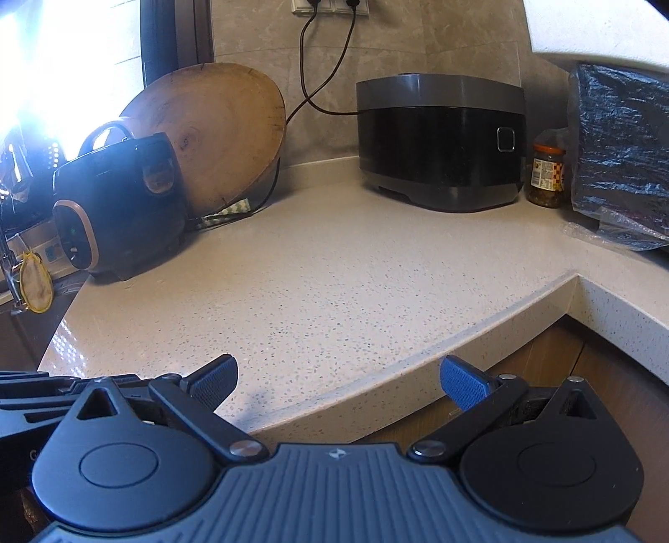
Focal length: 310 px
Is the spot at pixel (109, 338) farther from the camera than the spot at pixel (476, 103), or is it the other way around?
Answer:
the spot at pixel (476, 103)
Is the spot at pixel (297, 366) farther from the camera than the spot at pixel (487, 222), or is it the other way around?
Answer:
the spot at pixel (487, 222)
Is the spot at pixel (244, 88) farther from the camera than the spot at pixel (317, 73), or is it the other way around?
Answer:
the spot at pixel (317, 73)
